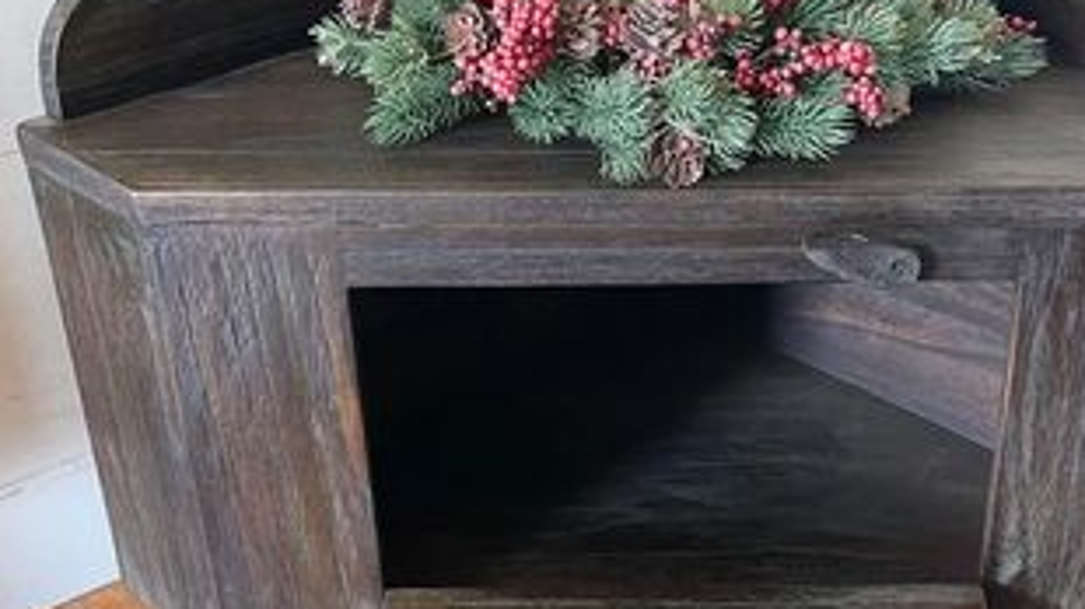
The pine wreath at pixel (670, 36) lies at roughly 1.006 m from the camera.
